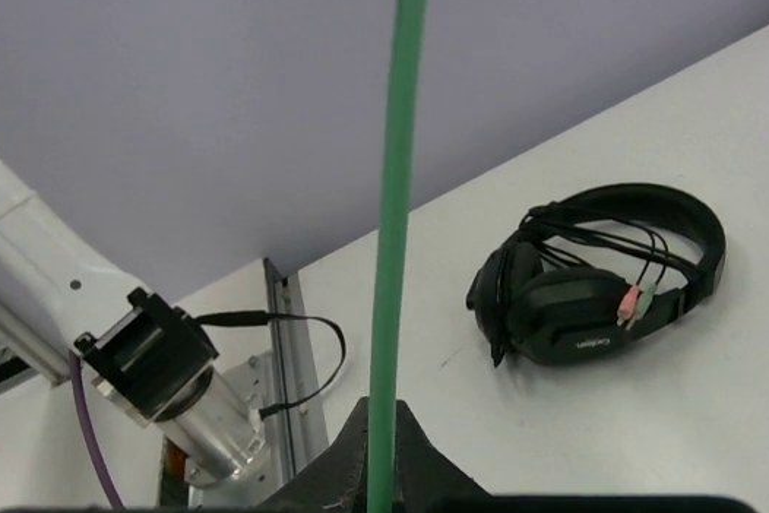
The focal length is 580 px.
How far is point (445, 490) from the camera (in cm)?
8.7
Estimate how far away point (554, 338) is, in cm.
39.3
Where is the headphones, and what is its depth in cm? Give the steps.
Pixel: (572, 312)
Edges: (474, 311), (723, 231)
Span in pixels = sqrt((723 - 474)^2 + (311 - 231)^2) = 262 px
True span: about 18.9 cm
Depth = focal length * true span / span in pixels = 580 * 18.9 / 262 = 41.8 cm
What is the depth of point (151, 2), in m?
0.554
